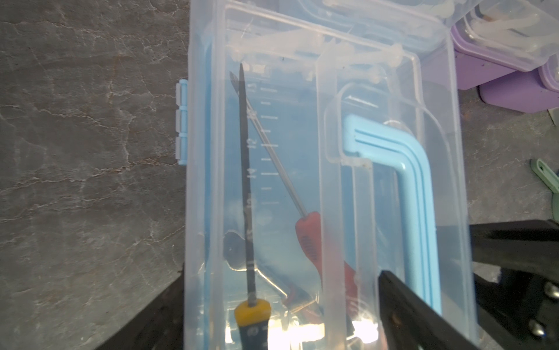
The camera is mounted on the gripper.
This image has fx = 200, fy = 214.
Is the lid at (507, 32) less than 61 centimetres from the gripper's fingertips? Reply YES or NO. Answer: YES.
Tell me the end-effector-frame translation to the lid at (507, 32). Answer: 22.6 centimetres to the right, then 11.7 centimetres up, then 17.0 centimetres forward.
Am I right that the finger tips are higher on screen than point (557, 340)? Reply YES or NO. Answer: YES.
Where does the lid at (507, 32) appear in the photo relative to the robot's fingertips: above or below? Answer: Above.
